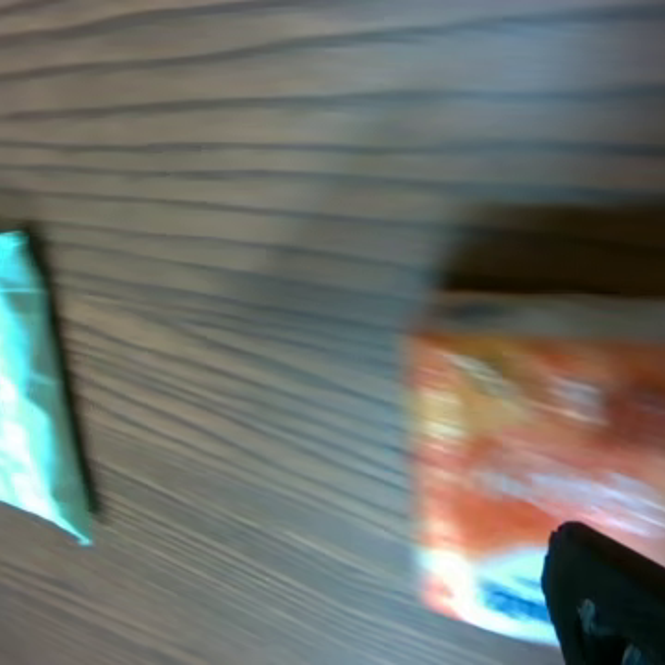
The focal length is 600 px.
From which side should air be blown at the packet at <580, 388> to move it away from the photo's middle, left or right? left
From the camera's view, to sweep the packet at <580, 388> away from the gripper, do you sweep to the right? yes
